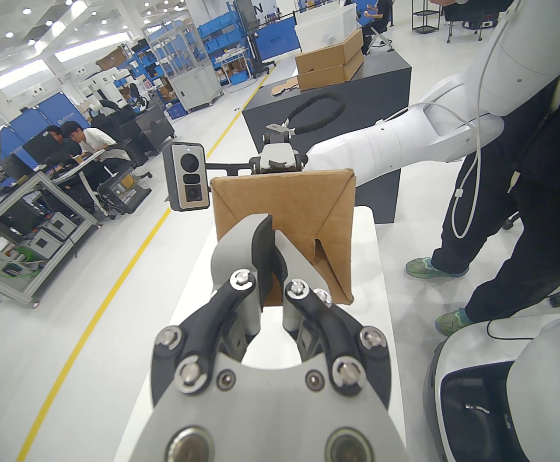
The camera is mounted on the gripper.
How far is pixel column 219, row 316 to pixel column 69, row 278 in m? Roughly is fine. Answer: 3.1 meters
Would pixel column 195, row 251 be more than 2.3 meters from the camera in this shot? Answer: no
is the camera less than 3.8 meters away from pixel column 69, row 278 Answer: yes
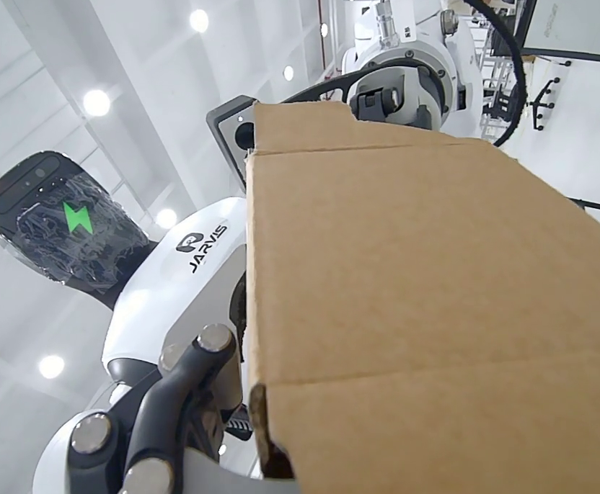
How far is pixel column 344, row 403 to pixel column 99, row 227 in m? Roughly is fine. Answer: 0.5 meters
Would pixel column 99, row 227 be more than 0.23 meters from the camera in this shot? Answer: yes
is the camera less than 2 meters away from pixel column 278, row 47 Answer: no
